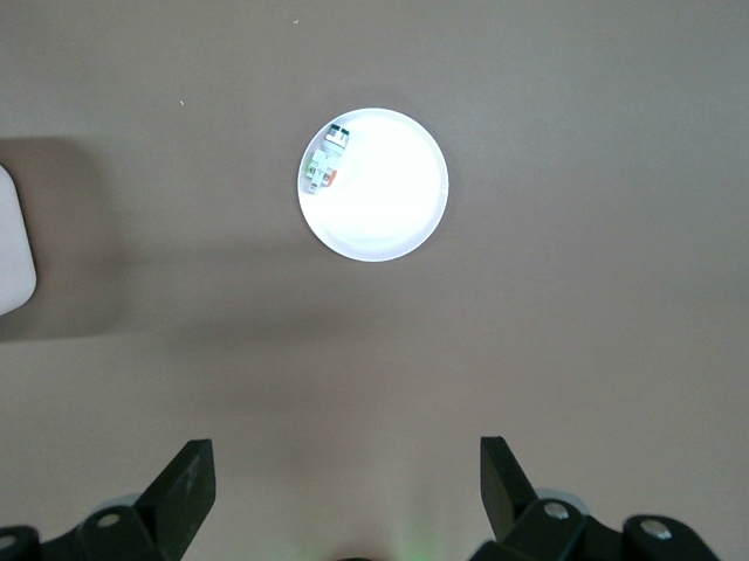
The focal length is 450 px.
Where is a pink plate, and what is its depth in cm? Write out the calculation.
Position in the image: (398, 215)
Edges: (362, 261), (383, 109)
Span in pixels = √((383 − 362)² + (261 − 109)²) = 153 px
Real span ≈ 18.5 cm
Depth = focal length × real span ÷ span in pixels = 450 × 18.5 ÷ 153 = 54.4 cm
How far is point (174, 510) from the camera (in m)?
0.120
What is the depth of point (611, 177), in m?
0.571
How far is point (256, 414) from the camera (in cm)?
63.4
